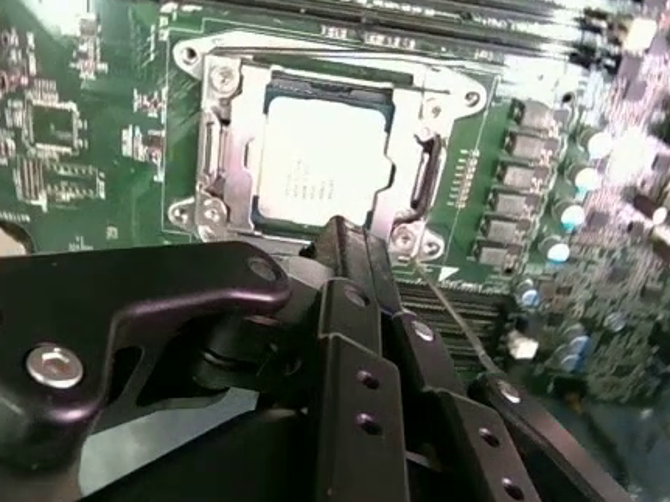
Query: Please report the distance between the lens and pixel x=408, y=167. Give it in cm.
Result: That's 21.5 cm.
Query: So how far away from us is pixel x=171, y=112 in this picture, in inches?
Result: 8.3 in from the camera.
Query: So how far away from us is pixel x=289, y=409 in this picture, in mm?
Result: Approximately 91 mm.
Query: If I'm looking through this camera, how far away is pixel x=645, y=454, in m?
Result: 0.230 m or so.
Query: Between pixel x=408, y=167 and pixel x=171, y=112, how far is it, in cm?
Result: Approximately 8.3 cm.
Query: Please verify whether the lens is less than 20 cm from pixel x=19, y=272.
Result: yes
